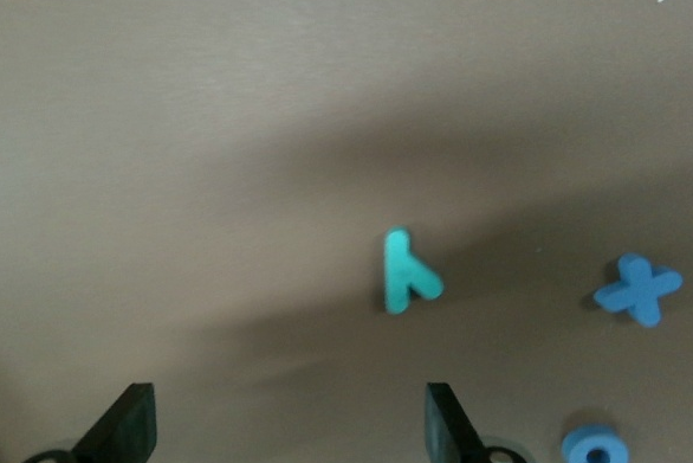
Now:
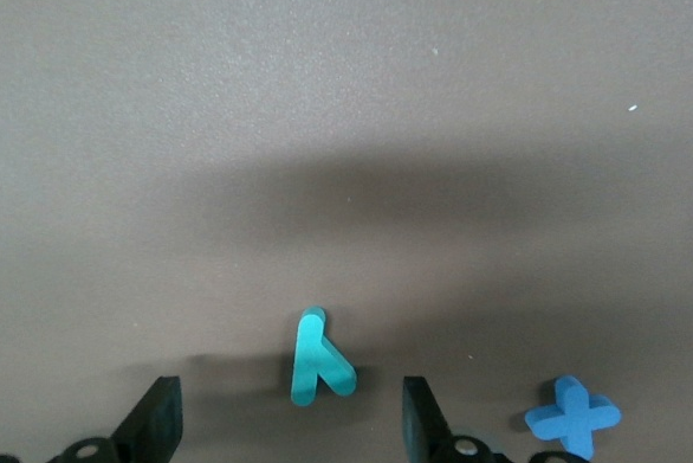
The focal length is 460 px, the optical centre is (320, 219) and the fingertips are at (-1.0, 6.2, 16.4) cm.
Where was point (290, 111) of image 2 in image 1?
[352, 59]
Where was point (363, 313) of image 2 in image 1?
[441, 224]
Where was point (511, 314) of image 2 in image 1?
[571, 206]
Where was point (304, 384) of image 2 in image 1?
[396, 293]
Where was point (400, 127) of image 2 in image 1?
[450, 54]
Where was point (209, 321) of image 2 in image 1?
[296, 259]
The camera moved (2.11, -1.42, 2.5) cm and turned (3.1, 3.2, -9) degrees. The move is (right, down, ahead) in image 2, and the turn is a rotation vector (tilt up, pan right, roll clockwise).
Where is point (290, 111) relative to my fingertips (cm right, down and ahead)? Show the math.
Match in image 1: (352, 59)
Lens distortion: small
Without the rotation = (352, 59) rotated by (-3.1, -3.2, 9) degrees = (348, 92)
Disparity in x = 348 - 290 = 58 px
Pixels from centre = 348 - 320 = 28 px
Depth = (focal length × move right - pixels from centre × move ahead) / disparity = (460 × 2.11 - 28 × 2.5) / 58 = (970.6 - 70) / 58 = 900.6 / 58 = 15.5 cm
Right of the camera = (x - centre x) × depth / focal length = (290 - 320) × 15.5 / 460 = -1.0 cm
Down from the camera = (y - centre y) × depth / focal length = (111 - 219) × 15.5 / 460 = -3.6 cm
Offset = (right, down, depth) - fingertips = (-1.0, -3.6, 15.5) - (-1.0, 6.2, 16.4) = (0.0, -9.8, -0.9) cm
Between the fingers? no
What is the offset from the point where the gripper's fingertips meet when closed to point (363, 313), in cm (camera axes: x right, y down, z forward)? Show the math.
Match in image 1: (441, 224)
Lens distortion: small
Without the rotation = (441, 224) rotated by (-3.1, -3.2, 9) degrees = (410, 265)
Disparity in y = 265 - 313 = -48 px
Pixels from centre = 265 - 219 = 46 px
Depth = (focal length × move down - pixels from centre × move ahead) / disparity = (460 × (-1.42) - 46 × 2.5) / (-48) = (-653.2 - 115) / (-48) = -768.2 / (-48) = 16.0 cm
Right of the camera = (x - centre x) × depth / focal length = (363 - 320) × 16.0 / 460 = 1.5 cm
Down from the camera = (y - centre y) × depth / focal length = (313 - 219) × 16.0 / 460 = 3.3 cm
Offset = (right, down, depth) - fingertips = (1.5, 3.3, 16.0) - (-1.0, 6.2, 16.4) = (2.5, -2.9, -0.4) cm
Between the fingers? no
